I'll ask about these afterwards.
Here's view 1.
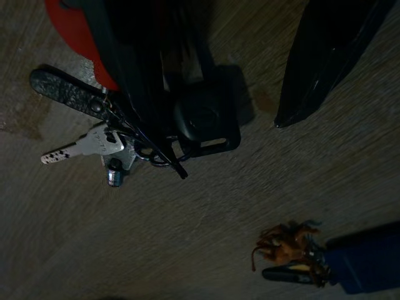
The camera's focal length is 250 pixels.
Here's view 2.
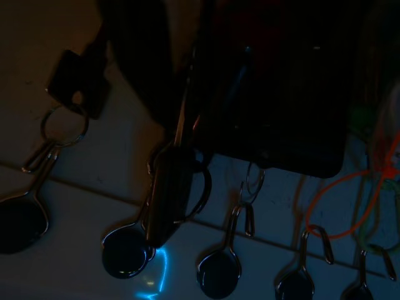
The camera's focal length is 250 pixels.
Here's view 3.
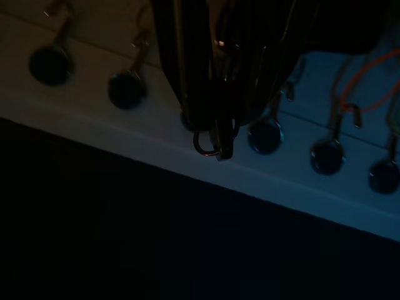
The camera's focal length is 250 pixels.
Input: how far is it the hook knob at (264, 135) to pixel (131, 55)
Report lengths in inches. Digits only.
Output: 3.3
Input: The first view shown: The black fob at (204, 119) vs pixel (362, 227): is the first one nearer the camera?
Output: yes
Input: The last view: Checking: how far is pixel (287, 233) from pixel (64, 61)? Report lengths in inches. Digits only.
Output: 6.1
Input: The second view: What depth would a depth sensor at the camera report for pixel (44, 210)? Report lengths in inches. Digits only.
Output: 3.5
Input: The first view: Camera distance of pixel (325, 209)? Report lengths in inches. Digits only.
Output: 6.0
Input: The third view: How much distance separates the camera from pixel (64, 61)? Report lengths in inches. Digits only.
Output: 4.9
